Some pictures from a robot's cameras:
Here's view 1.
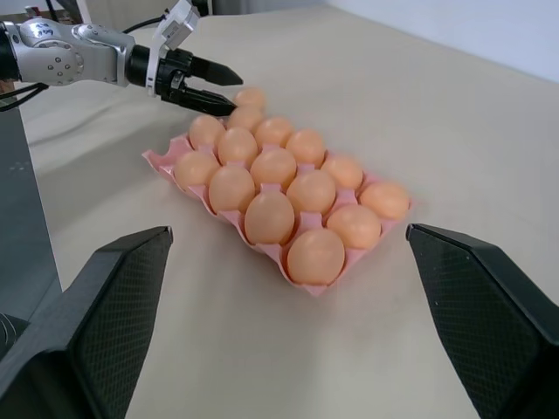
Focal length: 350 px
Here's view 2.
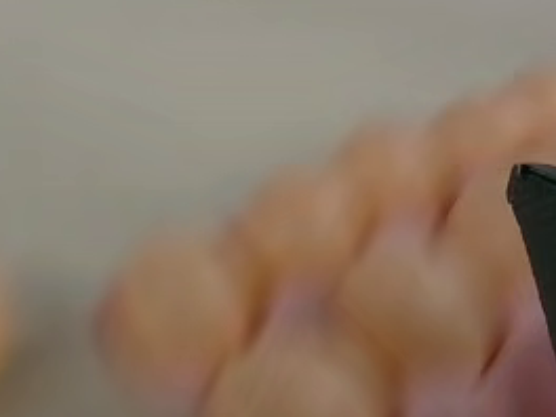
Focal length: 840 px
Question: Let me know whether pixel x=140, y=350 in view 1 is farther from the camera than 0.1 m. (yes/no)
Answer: no

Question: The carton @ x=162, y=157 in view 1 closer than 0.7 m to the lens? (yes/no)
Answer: yes

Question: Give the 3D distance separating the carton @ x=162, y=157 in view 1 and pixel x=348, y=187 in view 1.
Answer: 0.190 m

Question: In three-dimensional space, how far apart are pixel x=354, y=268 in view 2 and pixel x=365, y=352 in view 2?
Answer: 0.033 m

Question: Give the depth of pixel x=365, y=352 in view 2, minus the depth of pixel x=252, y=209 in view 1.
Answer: -0.058 m

